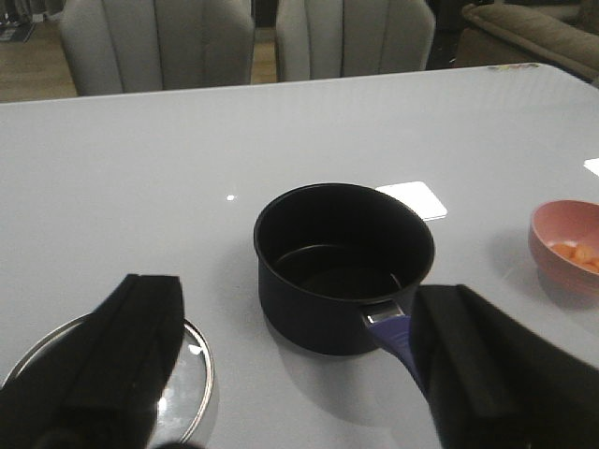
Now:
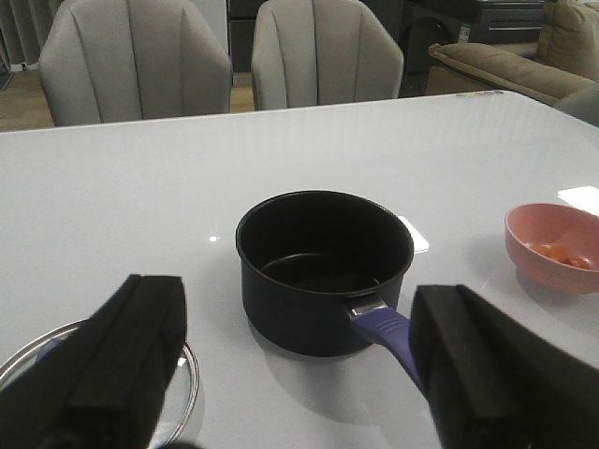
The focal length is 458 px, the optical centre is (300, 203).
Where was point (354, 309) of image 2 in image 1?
[370, 316]
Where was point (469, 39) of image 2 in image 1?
[505, 1]
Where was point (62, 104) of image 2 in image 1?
[82, 65]
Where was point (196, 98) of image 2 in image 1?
[217, 62]
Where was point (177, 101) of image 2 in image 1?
[198, 64]
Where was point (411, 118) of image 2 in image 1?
[439, 93]
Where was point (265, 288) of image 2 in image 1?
[281, 289]
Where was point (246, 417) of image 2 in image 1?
[259, 414]
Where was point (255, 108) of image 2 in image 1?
[277, 72]
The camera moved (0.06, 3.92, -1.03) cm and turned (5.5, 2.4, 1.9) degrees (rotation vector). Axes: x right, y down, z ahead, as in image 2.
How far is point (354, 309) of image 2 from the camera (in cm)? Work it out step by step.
Same point in image 1: (370, 316)
Lens distortion: small
Without the rotation = (370, 316) rotated by (-5.5, -2.4, -1.9) degrees = (357, 361)
Disparity in y = 361 − 309 = 52 px
Pixels from centre = 361 − 203 = 158 px
Depth = (focal length × move down − pixels from centre × move ahead) ÷ disparity = (458 × 3.92 − 158 × (-1.03)) ÷ 52 = (1795.36 − (-162.74)) ÷ 52 = 1958.1 ÷ 52 = 37.7 cm
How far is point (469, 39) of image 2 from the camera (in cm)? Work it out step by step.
Same point in image 1: (505, 1)
Lens distortion: small
Without the rotation = (505, 1) rotated by (-5.5, -2.4, -1.9) degrees = (470, 48)
Disparity in y = 48 − 39 = 9 px, too small to triangulate
Depth by eye ≈ 199.6 cm
